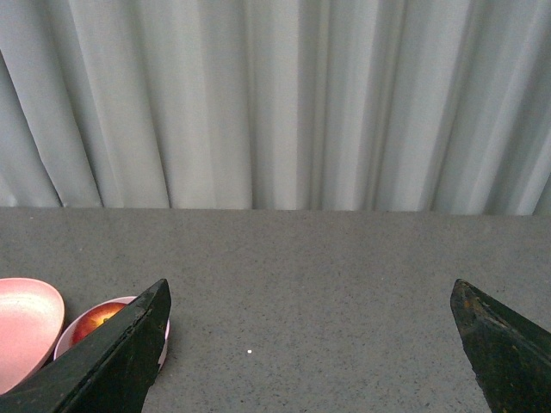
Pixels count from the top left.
[request] Work out how far the point at (345, 388) is from the camera's viewpoint. [centimetres] Reply in plain English.
[reply] Looks like 37.8 centimetres.
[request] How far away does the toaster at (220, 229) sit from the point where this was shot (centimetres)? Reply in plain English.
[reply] I can't spot any toaster.
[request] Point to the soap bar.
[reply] The camera can't see the soap bar from here.
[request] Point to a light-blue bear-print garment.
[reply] I can't spot any light-blue bear-print garment.
